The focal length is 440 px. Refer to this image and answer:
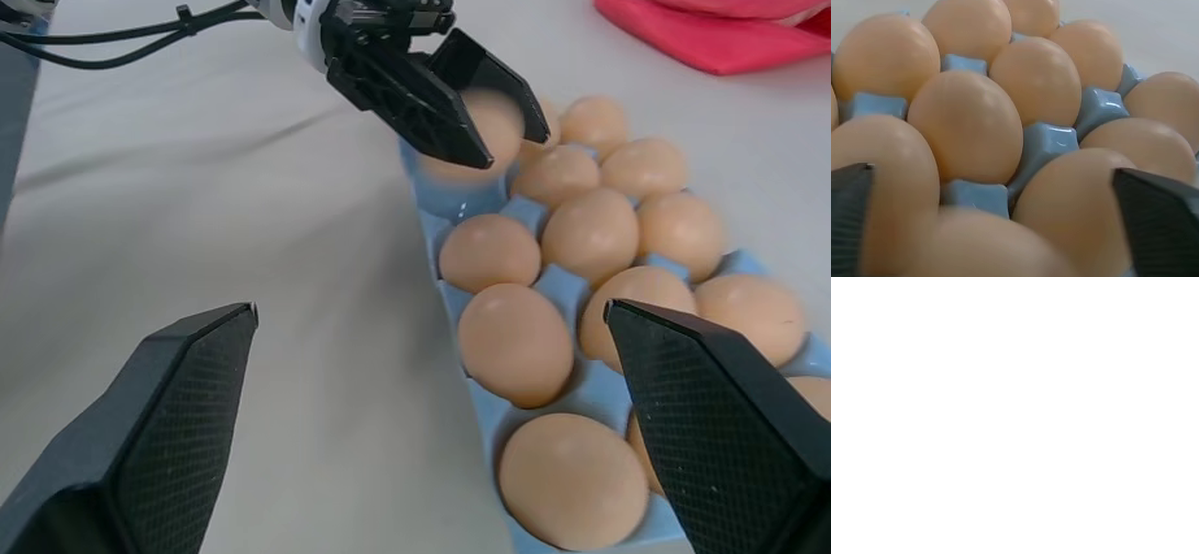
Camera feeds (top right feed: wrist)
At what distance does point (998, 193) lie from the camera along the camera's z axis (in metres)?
0.135

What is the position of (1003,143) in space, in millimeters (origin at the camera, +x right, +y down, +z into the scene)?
(-4, 2, 140)

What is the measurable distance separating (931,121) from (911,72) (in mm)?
25

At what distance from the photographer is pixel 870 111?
0.141 metres

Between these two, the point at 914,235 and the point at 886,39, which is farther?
the point at 886,39

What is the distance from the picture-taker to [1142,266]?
87 millimetres

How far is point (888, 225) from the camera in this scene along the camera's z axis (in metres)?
0.103

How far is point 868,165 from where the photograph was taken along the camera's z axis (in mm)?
105

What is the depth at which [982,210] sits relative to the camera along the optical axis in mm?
124

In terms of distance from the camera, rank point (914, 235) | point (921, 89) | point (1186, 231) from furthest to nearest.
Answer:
1. point (921, 89)
2. point (914, 235)
3. point (1186, 231)

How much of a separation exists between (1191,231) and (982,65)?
12.0cm

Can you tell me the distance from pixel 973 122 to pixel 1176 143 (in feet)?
0.243

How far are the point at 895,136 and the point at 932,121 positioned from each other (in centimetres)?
2.1

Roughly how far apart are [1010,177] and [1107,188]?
0.034 meters

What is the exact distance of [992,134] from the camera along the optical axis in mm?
138

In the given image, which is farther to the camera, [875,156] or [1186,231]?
[875,156]

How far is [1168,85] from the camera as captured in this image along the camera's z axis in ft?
0.626

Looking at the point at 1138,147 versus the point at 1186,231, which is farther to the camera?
the point at 1138,147

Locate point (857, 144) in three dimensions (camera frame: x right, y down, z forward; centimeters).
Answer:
(-4.2, 0.2, 11.3)

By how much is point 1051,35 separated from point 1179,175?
0.092 meters

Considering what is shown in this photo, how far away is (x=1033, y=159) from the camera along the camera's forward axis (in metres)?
0.149

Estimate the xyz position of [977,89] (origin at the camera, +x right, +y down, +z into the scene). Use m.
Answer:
(-0.012, -0.016, 0.142)

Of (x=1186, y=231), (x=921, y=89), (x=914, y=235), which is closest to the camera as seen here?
(x=1186, y=231)
